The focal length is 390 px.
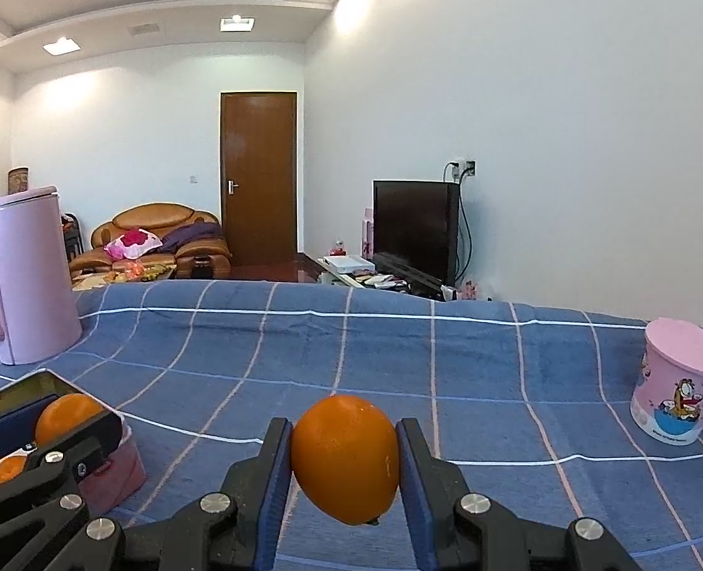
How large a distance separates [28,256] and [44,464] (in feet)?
1.317

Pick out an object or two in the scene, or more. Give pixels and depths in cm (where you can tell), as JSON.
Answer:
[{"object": "tin", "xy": [39, 383], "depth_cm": 25.0}, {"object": "pink cup", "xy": [680, 389]}]

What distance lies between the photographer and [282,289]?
0.434 m

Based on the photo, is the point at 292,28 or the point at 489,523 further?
the point at 292,28

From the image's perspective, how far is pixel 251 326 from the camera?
0.405 m

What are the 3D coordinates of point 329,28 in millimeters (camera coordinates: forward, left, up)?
(3172, 191, 2522)

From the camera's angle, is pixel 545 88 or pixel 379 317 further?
pixel 545 88

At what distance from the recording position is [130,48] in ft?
10.797

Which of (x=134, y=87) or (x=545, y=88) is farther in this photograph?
(x=134, y=87)

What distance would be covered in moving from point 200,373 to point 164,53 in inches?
181.43

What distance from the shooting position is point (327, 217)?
363.0 cm

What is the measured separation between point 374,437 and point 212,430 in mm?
213

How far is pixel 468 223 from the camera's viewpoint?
1680mm

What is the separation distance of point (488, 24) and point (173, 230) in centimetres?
310.1

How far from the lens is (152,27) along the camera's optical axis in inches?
116.23

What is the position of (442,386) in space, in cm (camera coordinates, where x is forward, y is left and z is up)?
(34.3, -8.5, -9.2)

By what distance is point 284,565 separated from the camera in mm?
158

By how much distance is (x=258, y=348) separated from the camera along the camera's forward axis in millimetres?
388
